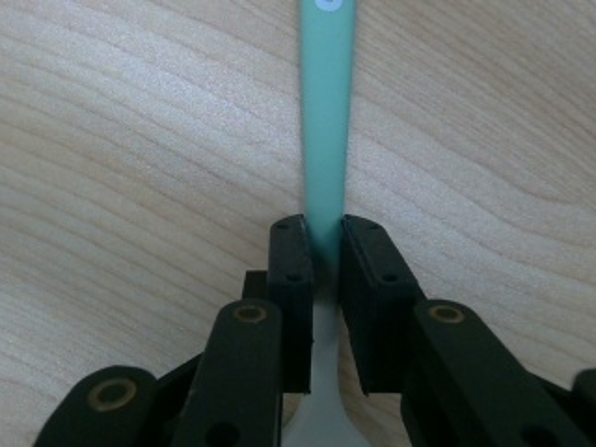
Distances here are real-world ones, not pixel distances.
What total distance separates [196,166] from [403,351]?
0.229 feet

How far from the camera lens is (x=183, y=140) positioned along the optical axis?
109mm

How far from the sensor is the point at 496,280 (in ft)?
0.375

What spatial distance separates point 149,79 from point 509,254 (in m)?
0.110

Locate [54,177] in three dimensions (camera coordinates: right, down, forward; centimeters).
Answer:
(-6.6, -1.2, 10.8)

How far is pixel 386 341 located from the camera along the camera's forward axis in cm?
7.6

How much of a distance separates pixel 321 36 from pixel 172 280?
0.237ft

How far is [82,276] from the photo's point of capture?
0.359 feet

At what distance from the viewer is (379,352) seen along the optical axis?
76 millimetres

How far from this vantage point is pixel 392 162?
112 mm

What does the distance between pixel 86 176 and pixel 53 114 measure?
0.061 ft

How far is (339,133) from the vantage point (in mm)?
94

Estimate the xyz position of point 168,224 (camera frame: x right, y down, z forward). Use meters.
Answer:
(-0.035, 0.000, 0.110)

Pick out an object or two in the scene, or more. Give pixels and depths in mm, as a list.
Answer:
- spoon [326,121]: 88 mm

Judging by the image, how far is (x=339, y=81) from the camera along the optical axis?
3.41 inches
